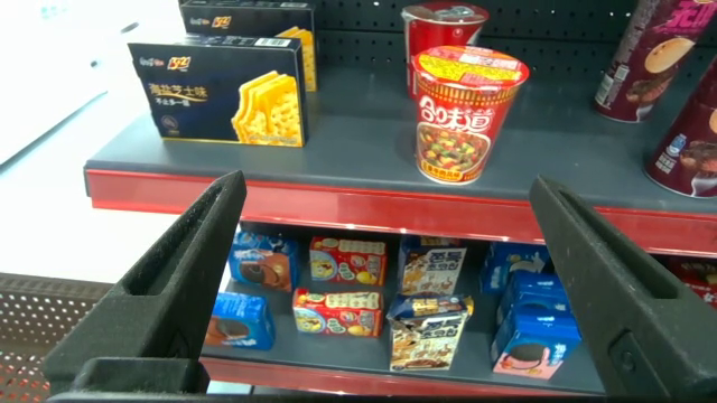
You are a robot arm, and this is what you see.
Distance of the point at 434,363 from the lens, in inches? Roughly 22.8 in.
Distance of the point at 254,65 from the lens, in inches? Roughly 13.3 in.
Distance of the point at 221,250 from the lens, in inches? Roughly 4.3 in.
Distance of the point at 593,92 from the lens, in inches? Roughly 20.0 in.
